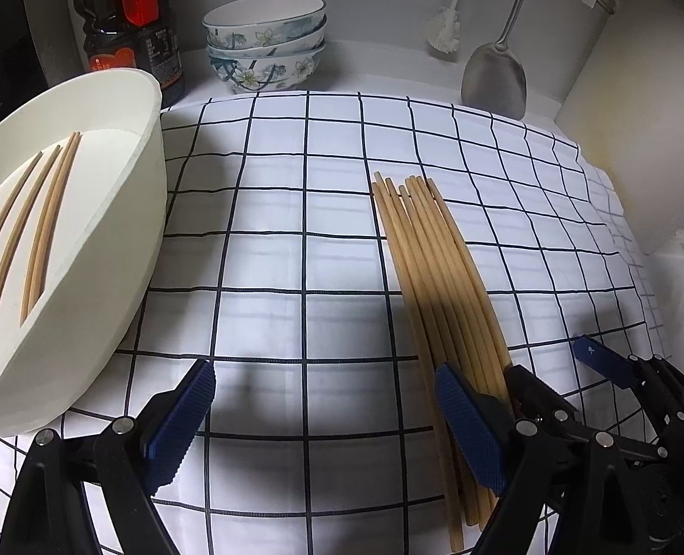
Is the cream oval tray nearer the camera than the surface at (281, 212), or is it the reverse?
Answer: The cream oval tray
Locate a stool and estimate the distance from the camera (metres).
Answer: Not in this picture
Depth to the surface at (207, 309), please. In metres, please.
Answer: 0.154 m
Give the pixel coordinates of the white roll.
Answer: Not in this picture
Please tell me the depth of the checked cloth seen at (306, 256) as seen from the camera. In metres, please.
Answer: 0.180 m
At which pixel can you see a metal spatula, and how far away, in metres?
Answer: (494, 80), 0.256 m
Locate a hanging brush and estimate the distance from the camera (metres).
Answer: (446, 30), 0.266 m
